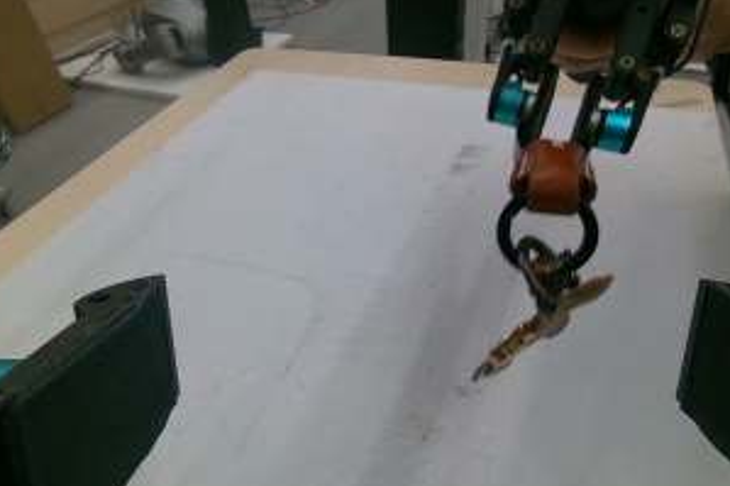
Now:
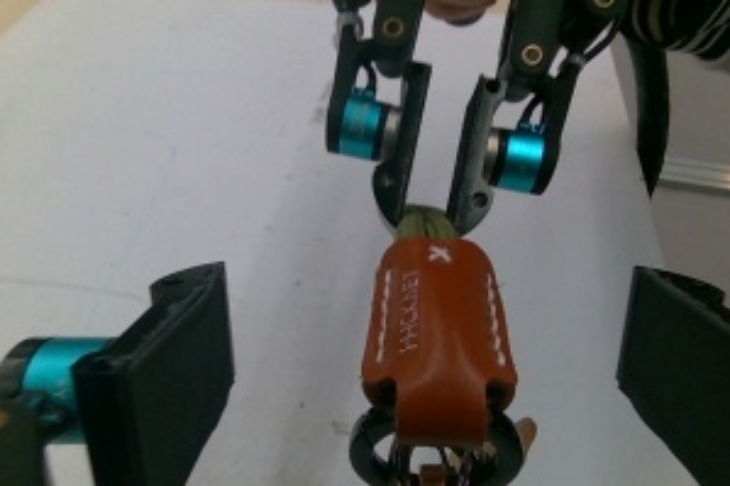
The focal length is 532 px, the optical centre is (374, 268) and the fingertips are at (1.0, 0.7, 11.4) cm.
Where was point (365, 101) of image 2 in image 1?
[514, 88]
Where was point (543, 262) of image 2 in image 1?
[644, 288]
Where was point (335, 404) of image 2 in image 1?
[457, 375]
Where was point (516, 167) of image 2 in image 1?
[611, 132]
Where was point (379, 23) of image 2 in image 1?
[529, 42]
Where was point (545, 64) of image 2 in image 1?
[635, 68]
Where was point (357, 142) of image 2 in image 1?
[507, 113]
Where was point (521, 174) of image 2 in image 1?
[614, 137]
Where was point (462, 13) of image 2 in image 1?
[584, 66]
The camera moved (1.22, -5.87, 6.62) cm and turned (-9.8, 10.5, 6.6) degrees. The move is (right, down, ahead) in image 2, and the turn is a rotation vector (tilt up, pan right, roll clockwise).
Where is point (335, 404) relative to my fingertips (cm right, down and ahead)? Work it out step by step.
Same point in image 1: (457, 375)
Lens distortion: small
With the camera's turn undone = (457, 375) rotated by (9.8, -10.5, -6.6) degrees = (364, 277)
Disparity in y = 277 - 404 = -127 px
Pixels from centre = 277 - 268 = 9 px
Depth = (focal length × move down - pixels from centre × move ahead) / disparity = (532 × (-5.87) - 9 × 6.62) / (-127) = (-3122.84 - 59.58) / (-127) = -3182.42 / (-127) = 25.1 cm
Right of the camera = (x - centre x) × depth / focal length = (335 - 374) × 25.1 / 532 = -1.8 cm
Down from the camera = (y - centre y) × depth / focal length = (404 - 268) × 25.1 / 532 = 6.4 cm
From the fingertips = (right, down, depth) - fingertips = (-1.8, 6.4, 25.1) - (1.0, 0.7, 11.4) = (-2.8, 5.7, 13.7) cm
Between the fingers? no
